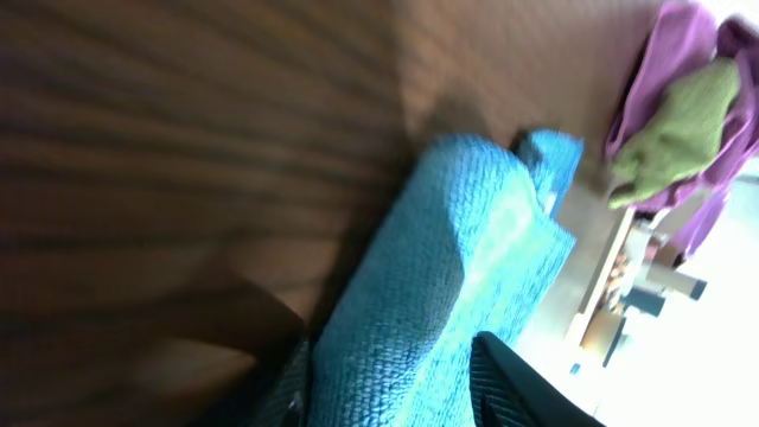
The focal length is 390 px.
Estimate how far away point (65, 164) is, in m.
0.047
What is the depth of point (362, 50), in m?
0.079
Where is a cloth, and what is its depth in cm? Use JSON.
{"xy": [670, 152], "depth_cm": 32.2}
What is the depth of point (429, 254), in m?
0.098
